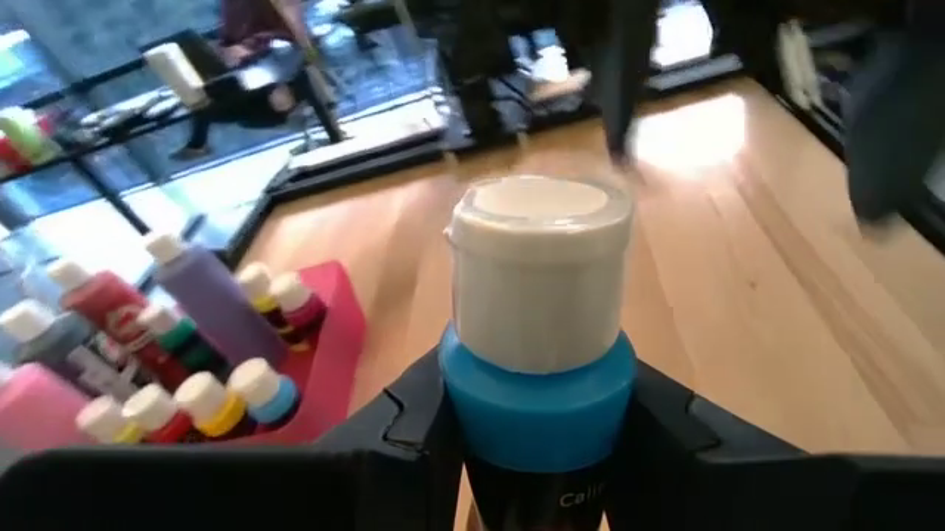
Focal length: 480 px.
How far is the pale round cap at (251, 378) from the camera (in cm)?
33.7
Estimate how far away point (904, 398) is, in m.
0.28
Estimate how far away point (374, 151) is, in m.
0.77
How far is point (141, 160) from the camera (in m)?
3.65
